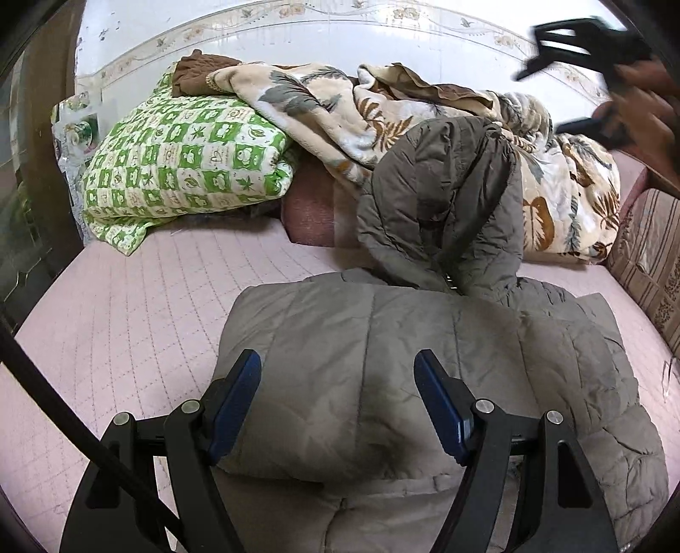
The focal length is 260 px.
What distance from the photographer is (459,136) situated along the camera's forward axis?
288 millimetres

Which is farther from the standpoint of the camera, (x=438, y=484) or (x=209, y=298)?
(x=209, y=298)

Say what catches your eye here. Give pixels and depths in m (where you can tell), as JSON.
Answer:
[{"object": "striped cushion", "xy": [650, 255]}, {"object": "pink quilted bed", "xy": [140, 315], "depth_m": 0.280}, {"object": "green checked pillow", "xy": [183, 162], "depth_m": 0.316}, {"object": "grey-brown hooded puffer jacket", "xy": [408, 366]}, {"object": "leaf-print blanket", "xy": [383, 106], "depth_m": 0.398}]

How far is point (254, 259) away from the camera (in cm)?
40.0

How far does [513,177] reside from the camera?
31.8cm

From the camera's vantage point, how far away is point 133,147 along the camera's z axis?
0.32 metres

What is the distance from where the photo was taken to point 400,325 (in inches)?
7.51

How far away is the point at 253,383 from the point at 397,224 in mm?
267

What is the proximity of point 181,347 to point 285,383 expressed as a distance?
6.69 inches

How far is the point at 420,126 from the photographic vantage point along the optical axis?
10.75 inches

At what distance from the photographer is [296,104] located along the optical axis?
1.046ft

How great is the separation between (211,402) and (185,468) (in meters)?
0.03

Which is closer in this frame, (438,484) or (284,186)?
(438,484)

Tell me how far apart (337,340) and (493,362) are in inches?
4.52

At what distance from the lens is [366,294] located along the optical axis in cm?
23.0

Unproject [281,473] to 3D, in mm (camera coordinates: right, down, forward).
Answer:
(-35, 115, 125)

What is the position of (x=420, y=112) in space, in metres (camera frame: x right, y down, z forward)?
(0.157, -0.329, 0.408)

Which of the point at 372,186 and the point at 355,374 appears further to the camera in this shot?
the point at 372,186
